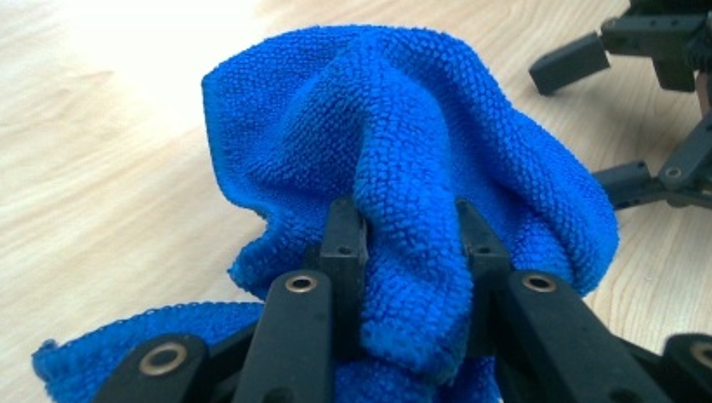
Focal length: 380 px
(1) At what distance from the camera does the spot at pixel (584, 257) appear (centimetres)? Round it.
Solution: It's about 9 centimetres away.
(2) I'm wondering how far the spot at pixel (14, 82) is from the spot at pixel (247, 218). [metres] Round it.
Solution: Best guess: 0.17 metres.
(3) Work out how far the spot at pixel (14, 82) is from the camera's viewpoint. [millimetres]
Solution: Estimated at 215 millimetres.
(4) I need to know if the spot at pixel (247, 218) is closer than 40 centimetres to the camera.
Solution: yes
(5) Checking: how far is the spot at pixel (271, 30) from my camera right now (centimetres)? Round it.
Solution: Roughly 26 centimetres from the viewpoint.
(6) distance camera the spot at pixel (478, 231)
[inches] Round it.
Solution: I'd say 3 inches.
